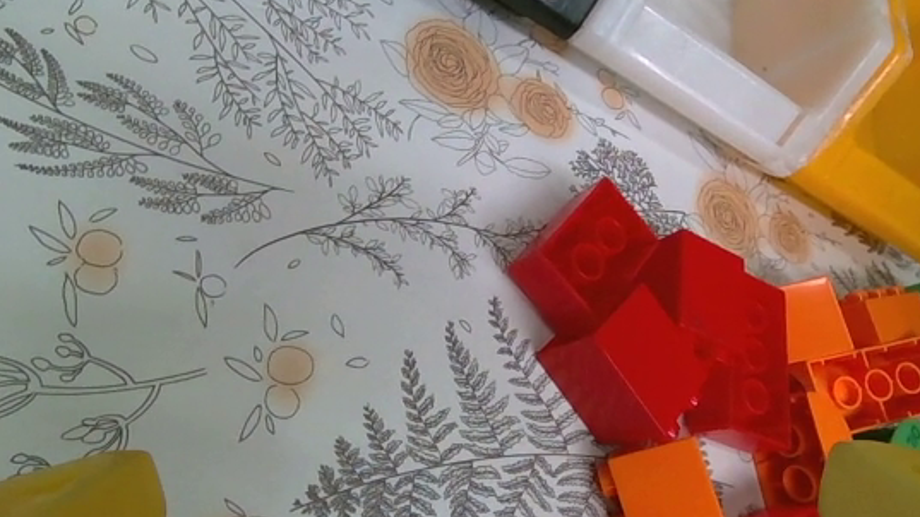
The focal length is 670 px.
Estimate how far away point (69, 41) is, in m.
0.186
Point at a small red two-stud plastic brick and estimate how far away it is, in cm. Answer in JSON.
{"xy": [581, 266], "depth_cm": 22.5}
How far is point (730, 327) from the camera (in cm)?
23.4
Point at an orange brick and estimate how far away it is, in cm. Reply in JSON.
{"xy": [662, 487], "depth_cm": 20.8}
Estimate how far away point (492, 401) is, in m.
0.213
